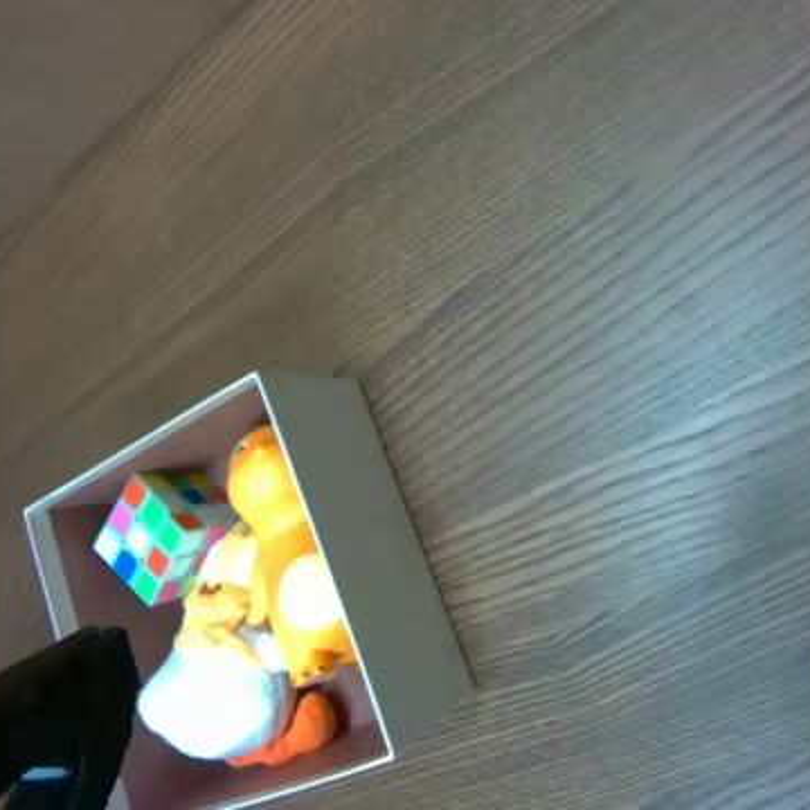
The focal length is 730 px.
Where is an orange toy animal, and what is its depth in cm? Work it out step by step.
Pixel: (293, 592)
Endpoints: (236, 451), (318, 677)
Size in pixels = √((318 − 236)² + (677 − 451)²) = 240 px
Physical size ≈ 12.6 cm
Distance = focal length × physical size / size in pixels = 730 × 12.6 / 240 = 38.3 cm
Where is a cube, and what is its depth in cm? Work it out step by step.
Pixel: (174, 516)
Endpoints: (123, 582), (202, 473)
Size in pixels = √((202 − 123)² + (582 − 473)²) = 135 px
Physical size ≈ 7.9 cm
Distance = focal length × physical size / size in pixels = 730 × 7.9 / 135 = 42.7 cm
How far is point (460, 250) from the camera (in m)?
0.42
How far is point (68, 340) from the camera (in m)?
0.55
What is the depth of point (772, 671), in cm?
34.3
